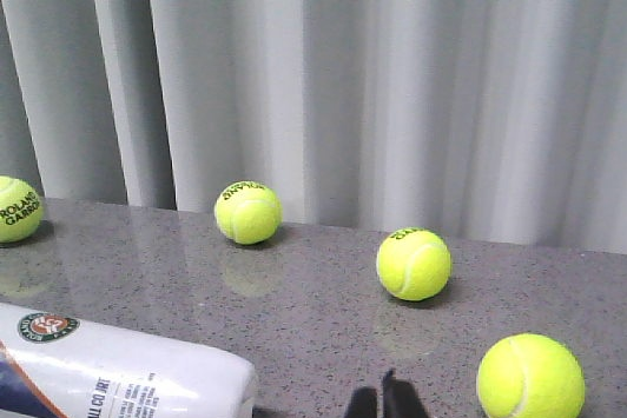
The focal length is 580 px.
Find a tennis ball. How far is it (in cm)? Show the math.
Location: (530, 382)
Edges: (476, 386), (585, 386)
Size in the image = 585 − 476 = 109 px
Actual size ≈ 6.6 cm
Depth = focal length × actual size ÷ size in the image = 580 × 6.6 ÷ 109 = 35.1 cm
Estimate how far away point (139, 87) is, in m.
0.66
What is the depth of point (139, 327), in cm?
48.1
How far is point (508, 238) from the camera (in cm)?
67.0
